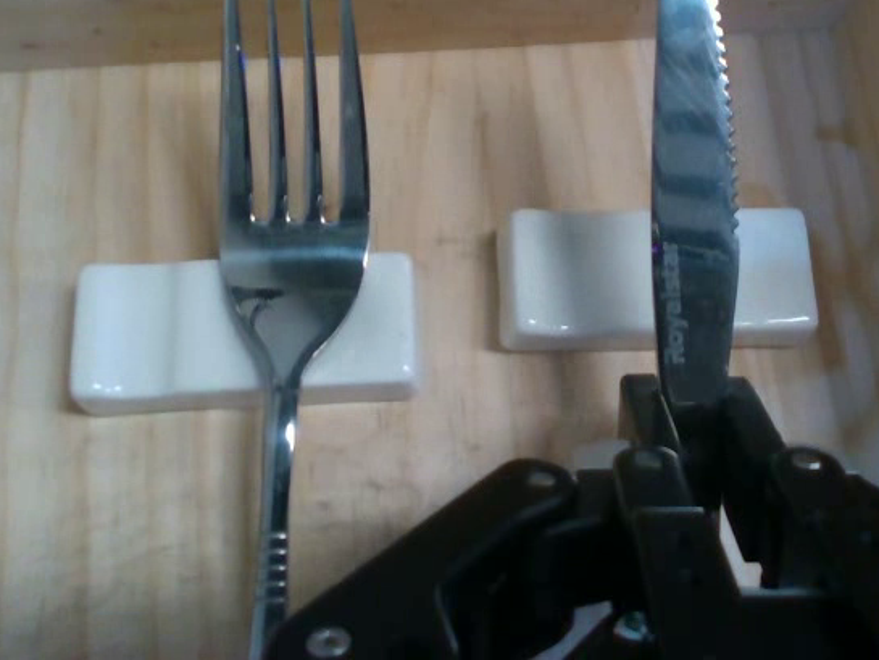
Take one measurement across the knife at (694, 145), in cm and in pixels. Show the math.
True size ≈ 1.4 cm
Edge pixels: (652, 145), (733, 145)
Size in the image = 733 − 652 = 81 px
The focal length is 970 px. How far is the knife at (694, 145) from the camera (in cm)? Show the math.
Depth = focal length × true size ÷ size in the image = 970 × 1.4 ÷ 81 = 16.8 cm
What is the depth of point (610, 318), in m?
0.227
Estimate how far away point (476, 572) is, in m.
0.119
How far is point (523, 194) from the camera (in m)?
0.251
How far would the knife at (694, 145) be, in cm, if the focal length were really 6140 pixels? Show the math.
Depth = focal length × true size ÷ size in the image = 6140 × 1.4 ÷ 81 = 106.1 cm
